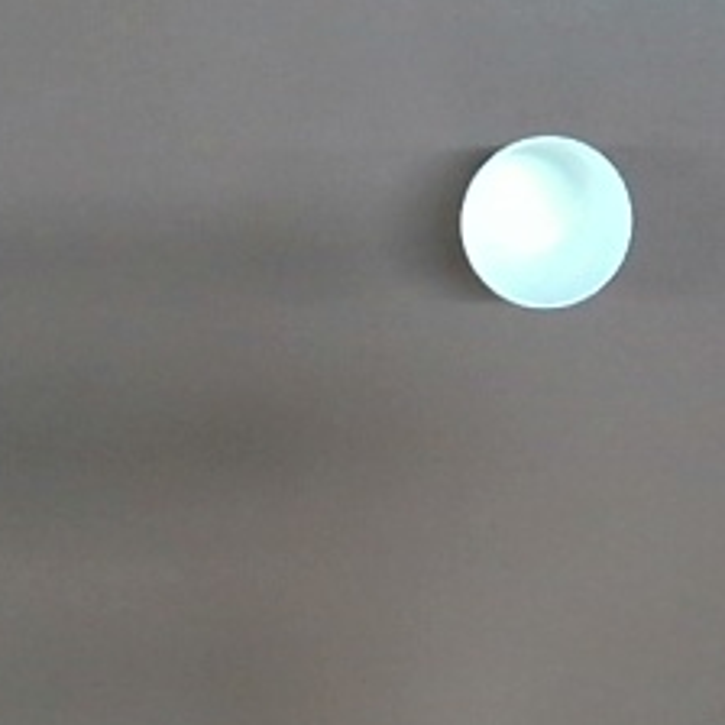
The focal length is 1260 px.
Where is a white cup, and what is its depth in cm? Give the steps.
Location: (542, 211)
Opposite edges: (545, 137), (545, 309)
Apparent size = 309 - 137 = 172 px
Actual size ≈ 8.2 cm
Distance from the camera = focal length * actual size / apparent size = 1260 * 8.2 / 172 = 60.1 cm
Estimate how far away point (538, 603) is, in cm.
68.3
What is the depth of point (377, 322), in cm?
65.1
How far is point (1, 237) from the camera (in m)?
0.642
